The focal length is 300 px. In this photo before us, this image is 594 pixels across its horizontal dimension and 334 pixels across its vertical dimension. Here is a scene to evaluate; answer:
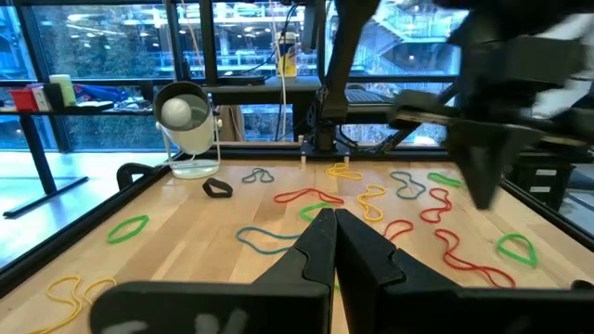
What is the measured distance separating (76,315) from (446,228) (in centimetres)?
47.6

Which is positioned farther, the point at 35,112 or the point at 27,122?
the point at 27,122

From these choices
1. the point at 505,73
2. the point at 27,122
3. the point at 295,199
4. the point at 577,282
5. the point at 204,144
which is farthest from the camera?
the point at 27,122

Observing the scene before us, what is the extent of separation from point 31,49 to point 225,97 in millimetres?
2865

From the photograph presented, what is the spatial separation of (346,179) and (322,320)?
1.999ft

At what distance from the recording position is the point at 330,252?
0.071 metres

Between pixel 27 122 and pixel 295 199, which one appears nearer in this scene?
pixel 295 199

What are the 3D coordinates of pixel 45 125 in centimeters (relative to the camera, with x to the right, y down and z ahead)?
(-284.7, -50.0, 332.2)

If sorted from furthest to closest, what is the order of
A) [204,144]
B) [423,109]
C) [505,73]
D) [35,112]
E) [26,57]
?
[26,57] → [35,112] → [204,144] → [423,109] → [505,73]

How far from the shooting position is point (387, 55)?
107.61 inches

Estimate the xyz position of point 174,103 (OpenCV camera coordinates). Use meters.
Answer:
(-0.246, -0.131, 0.586)

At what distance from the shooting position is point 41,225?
2.280 metres

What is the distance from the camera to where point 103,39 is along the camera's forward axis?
9.146 feet

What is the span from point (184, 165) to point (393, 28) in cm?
258.4

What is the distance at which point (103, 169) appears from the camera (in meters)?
3.333

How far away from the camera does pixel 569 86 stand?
0.222 m

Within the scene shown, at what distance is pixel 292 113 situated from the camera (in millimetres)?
1132

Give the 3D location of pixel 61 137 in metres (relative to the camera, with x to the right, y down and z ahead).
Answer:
(-2.699, -0.370, 3.371)

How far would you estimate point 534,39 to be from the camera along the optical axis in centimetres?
22.3

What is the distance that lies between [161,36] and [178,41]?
0.374m

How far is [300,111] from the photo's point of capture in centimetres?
112.5

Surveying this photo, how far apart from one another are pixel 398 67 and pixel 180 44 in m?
1.955

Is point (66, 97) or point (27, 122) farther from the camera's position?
point (27, 122)
